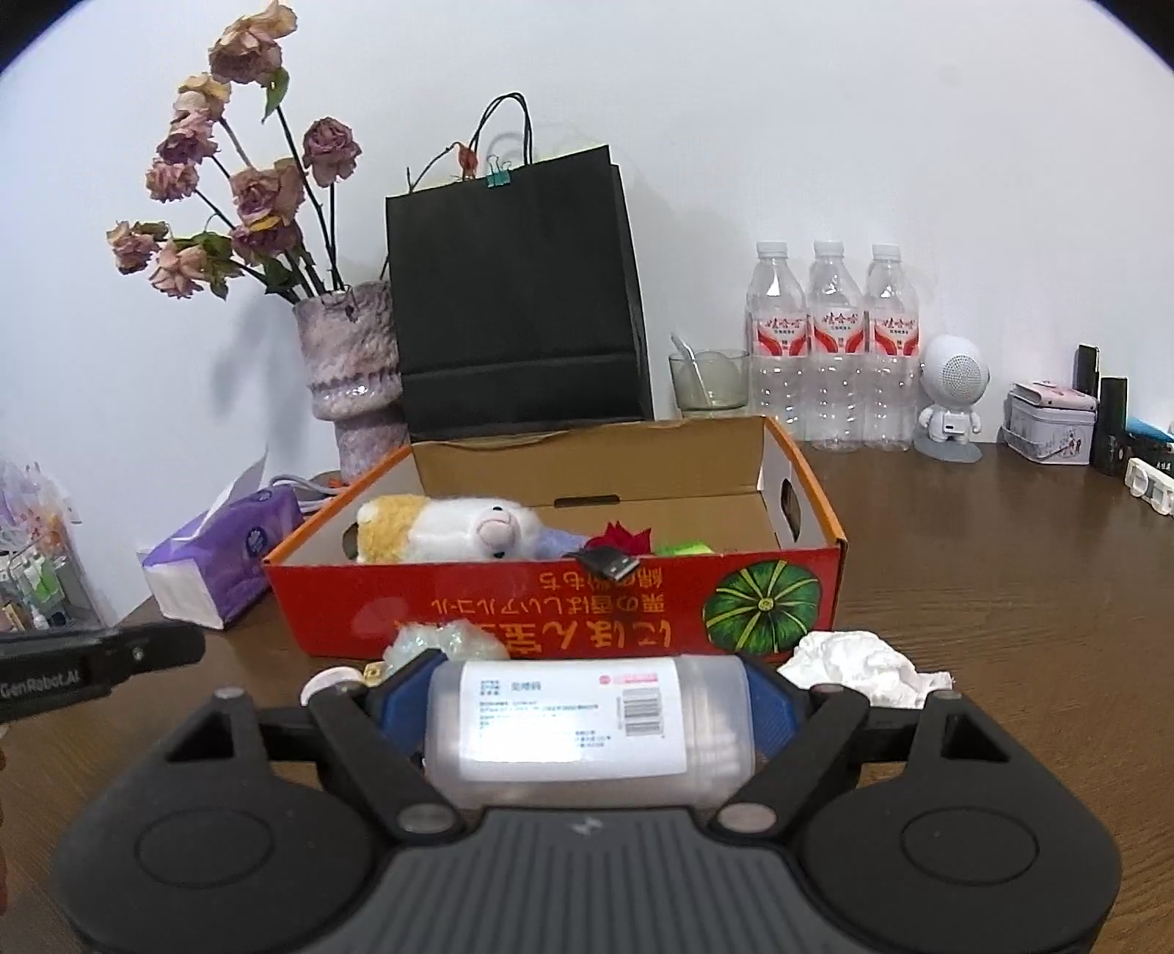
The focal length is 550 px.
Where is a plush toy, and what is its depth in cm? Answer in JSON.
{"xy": [401, 528], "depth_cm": 31.9}
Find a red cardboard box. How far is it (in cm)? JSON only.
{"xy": [735, 485], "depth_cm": 45.8}
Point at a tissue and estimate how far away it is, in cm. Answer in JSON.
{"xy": [858, 660], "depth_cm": 21.7}
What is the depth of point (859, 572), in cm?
33.4
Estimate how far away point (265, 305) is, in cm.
65.6
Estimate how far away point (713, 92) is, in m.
0.435
